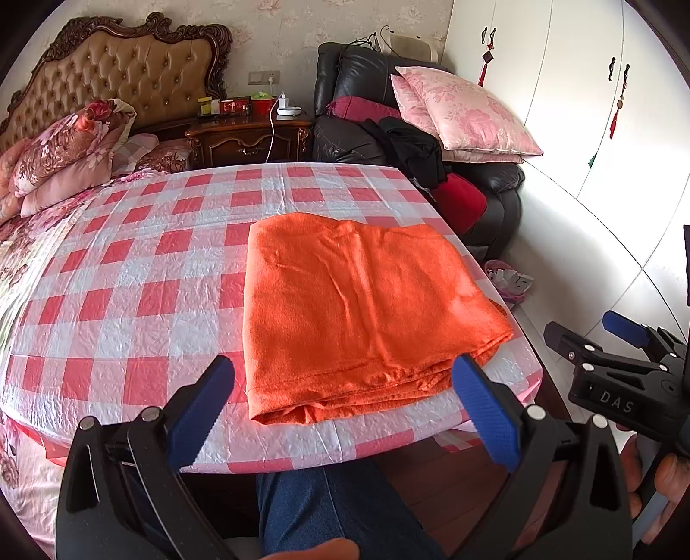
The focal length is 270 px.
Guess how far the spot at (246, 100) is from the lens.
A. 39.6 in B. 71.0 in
A
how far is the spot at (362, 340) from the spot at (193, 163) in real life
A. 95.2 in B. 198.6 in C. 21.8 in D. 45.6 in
D
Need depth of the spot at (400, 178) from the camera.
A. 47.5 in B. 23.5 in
B
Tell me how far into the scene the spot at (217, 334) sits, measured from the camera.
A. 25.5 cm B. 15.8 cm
A
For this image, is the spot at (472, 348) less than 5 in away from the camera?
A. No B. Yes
A
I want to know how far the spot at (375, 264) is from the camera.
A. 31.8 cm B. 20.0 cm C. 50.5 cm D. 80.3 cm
A
